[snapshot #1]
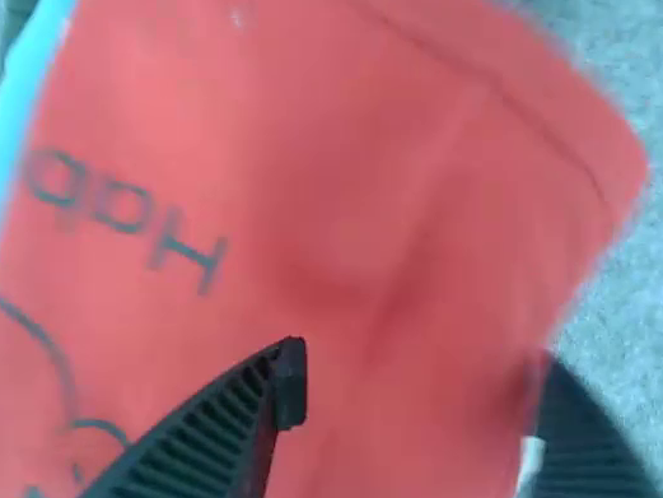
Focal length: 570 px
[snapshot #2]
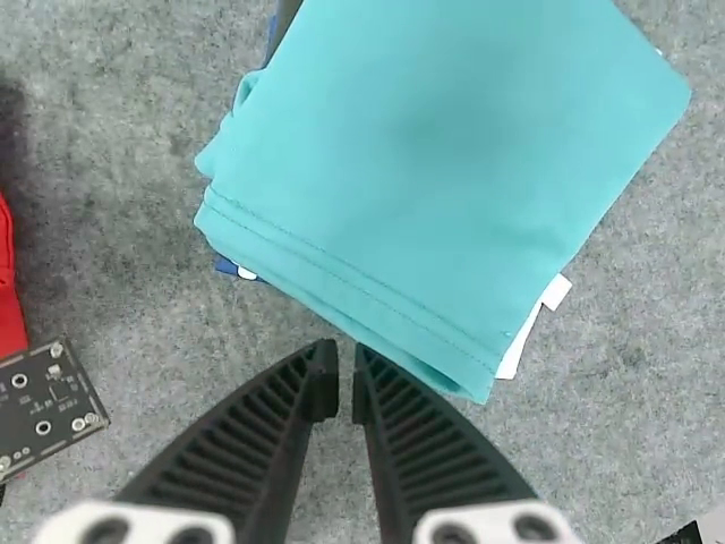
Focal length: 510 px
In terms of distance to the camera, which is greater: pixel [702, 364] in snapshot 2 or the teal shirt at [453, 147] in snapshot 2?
The farther one is pixel [702, 364] in snapshot 2.
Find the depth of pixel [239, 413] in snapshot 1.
The depth is 10.6cm.
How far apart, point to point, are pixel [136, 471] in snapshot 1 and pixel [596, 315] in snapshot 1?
Straight line: 22.0cm.
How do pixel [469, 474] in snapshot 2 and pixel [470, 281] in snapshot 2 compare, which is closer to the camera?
The nearer one is pixel [469, 474] in snapshot 2.
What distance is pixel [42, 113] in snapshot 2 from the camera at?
Around 25.2cm.
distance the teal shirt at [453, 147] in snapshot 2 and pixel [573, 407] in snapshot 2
Around 18.0cm, point to point.
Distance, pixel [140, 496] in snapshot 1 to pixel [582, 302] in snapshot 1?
Somewhere around 21.7cm.
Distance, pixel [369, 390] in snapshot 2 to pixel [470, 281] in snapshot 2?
Around 9.5cm.
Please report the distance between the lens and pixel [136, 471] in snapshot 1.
Estimated at 8.8cm.
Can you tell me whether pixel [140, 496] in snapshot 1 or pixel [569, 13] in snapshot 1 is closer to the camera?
Pixel [140, 496] in snapshot 1 is the nearer one.
